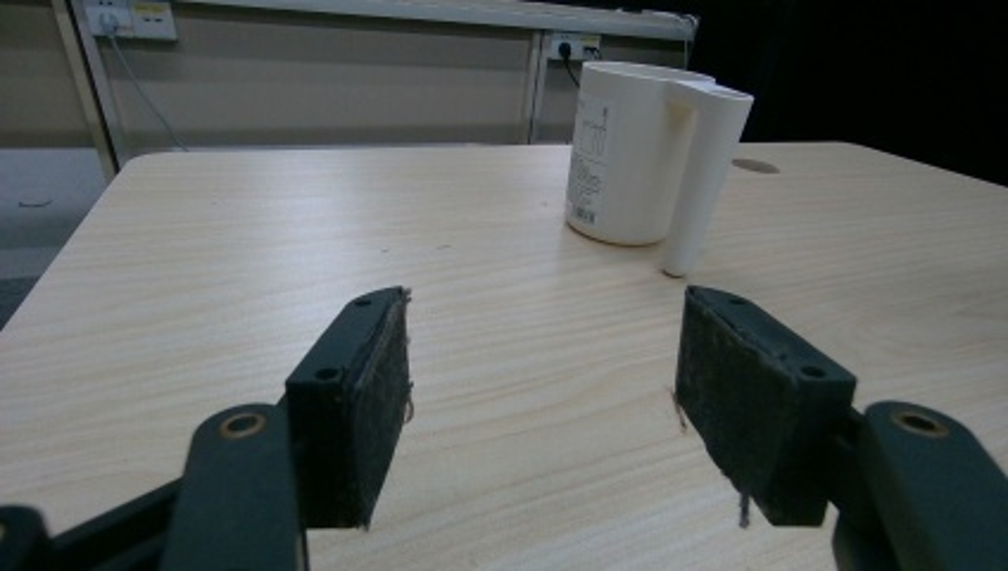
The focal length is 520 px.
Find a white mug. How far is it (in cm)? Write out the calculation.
Position in the image: (659, 120)
Endpoints: (574, 134), (718, 185)
Apparent size = √((718 − 574)² + (185 − 134)²) = 153 px
Physical size ≈ 8.8 cm
Distance from the camera = focal length × physical size ÷ apparent size = 520 × 8.8 ÷ 153 = 29.9 cm
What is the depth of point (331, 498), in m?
0.07
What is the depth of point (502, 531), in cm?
14.6
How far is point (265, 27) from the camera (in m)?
1.30
